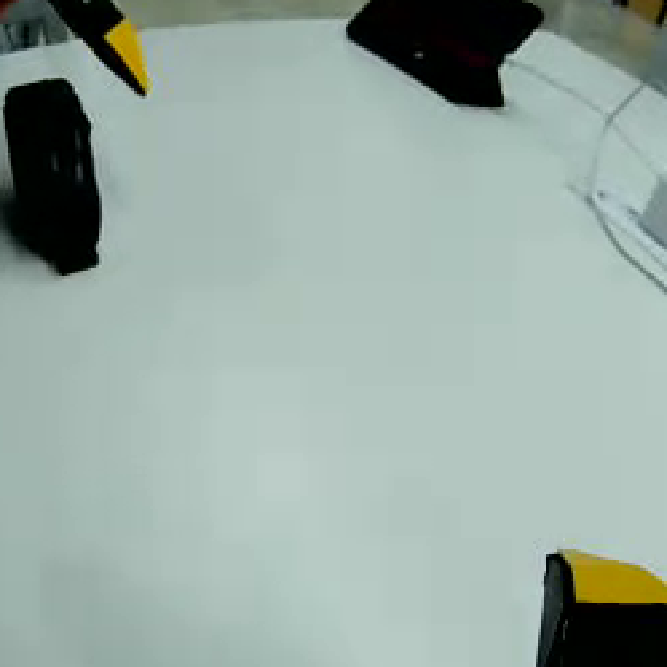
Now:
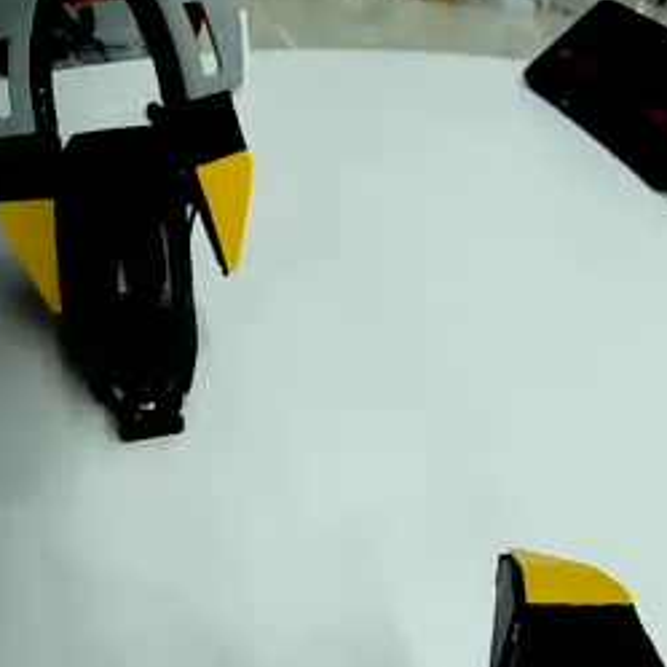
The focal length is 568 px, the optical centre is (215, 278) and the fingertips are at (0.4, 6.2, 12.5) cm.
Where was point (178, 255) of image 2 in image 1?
[84, 150]
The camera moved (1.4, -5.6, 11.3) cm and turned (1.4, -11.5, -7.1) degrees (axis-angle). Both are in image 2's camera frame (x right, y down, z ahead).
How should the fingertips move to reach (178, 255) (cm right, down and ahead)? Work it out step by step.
Match in image 1: (84, 150)
Lens distortion: too large to triangulate
Estimated depth ≈ 19.1 cm
Right of the camera = (x - centre x) * depth / focal length = (178 - 215) * 19.1 / 568 = -1.2 cm
Down from the camera = (y - centre y) * depth / focal length = (255 - 278) * 19.1 / 568 = -0.8 cm
Offset = (right, down, depth) - fingertips = (-1.2, -0.8, 19.1) - (0.4, 6.2, 12.5) = (-1.6, -7.0, 6.6) cm
Between the fingers? no
